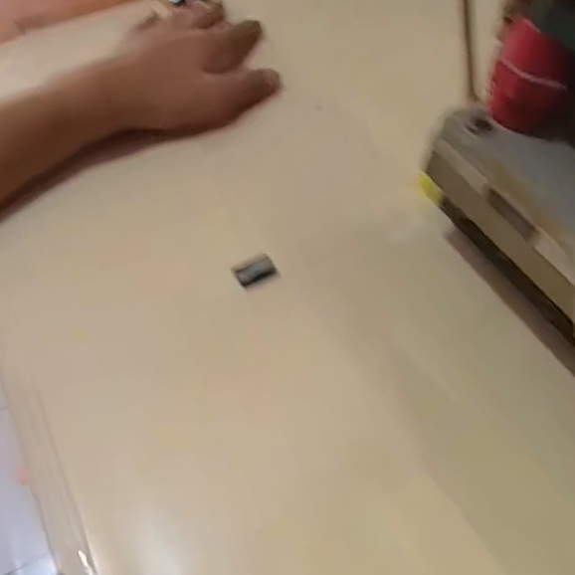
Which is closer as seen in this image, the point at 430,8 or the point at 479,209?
the point at 479,209

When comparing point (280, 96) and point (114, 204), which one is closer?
point (114, 204)

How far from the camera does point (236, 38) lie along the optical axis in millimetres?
441

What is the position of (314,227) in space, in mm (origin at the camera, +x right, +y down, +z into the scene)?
(20, -43, 411)

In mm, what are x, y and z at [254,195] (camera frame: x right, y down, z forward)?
(-23, -64, 394)

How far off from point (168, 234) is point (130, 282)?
4.0 cm

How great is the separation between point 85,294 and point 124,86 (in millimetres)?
136

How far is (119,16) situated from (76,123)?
0.597ft

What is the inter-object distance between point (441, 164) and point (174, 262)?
0.588 feet

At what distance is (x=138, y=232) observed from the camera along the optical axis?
1.178 ft

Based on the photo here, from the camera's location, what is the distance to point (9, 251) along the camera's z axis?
0.34 metres

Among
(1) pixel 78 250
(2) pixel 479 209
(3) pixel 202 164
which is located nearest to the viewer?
(2) pixel 479 209

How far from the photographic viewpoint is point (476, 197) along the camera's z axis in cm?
27.7

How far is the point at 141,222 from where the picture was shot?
1.179 feet

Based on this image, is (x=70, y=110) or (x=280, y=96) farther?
(x=280, y=96)

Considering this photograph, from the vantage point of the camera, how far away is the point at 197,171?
38.2 centimetres

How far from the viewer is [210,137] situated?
0.39m

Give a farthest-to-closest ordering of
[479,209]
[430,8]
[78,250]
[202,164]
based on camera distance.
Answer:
[430,8]
[202,164]
[78,250]
[479,209]

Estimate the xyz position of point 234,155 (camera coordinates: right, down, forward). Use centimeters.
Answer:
(-3.7, -9.1, 39.1)

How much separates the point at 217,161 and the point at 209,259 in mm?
67

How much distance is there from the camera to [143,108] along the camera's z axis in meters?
0.38

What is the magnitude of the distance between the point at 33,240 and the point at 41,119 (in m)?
0.07

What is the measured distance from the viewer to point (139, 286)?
14.64 inches
